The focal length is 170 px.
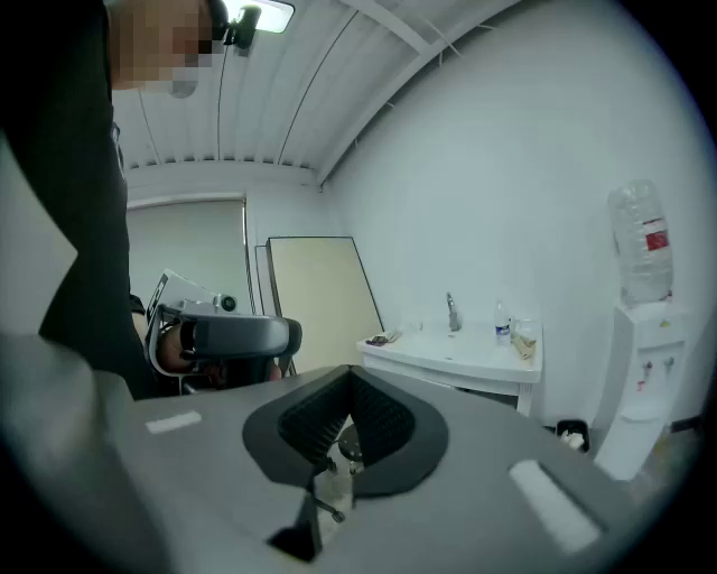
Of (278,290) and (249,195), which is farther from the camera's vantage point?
(249,195)

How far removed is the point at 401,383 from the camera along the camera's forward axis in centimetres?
8.1

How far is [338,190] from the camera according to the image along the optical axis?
2005 millimetres

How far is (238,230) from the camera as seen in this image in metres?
1.69

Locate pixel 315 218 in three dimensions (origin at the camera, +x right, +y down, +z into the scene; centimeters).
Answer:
(-53.3, -87.5, 208.9)

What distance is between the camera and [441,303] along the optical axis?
113.0 centimetres

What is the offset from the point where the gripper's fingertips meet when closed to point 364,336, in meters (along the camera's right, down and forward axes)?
(0.084, 0.430, 1.439)

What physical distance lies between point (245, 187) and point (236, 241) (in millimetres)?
719

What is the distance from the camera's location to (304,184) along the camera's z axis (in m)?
2.15

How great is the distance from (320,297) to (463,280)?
1.12 meters

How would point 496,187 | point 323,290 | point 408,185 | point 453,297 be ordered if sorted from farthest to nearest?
point 323,290
point 408,185
point 453,297
point 496,187

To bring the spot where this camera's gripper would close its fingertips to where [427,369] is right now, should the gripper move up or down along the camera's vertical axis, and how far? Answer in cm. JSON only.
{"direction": "down", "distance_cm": 36.0}

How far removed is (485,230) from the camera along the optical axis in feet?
2.71

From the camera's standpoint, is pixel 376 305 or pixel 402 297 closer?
pixel 402 297

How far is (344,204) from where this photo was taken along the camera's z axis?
1.95m

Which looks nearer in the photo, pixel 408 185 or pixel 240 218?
pixel 408 185

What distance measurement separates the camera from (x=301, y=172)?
206.4 centimetres

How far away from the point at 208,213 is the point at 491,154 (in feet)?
8.73

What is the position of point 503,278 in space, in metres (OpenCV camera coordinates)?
(0.828, -0.038, 0.779)

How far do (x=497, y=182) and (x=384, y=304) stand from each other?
130.7 centimetres

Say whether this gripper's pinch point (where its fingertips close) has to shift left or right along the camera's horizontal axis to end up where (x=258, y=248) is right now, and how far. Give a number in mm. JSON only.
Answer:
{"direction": "left", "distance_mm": 1011}

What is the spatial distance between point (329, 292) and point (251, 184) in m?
1.74

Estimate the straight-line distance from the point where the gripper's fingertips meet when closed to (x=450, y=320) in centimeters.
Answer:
107.3

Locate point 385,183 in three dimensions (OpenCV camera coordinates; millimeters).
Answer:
(267, -923, 1389)

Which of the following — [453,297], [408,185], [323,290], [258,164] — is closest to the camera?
[453,297]

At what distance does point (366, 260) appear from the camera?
69.29 inches

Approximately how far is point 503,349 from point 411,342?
61.5 centimetres
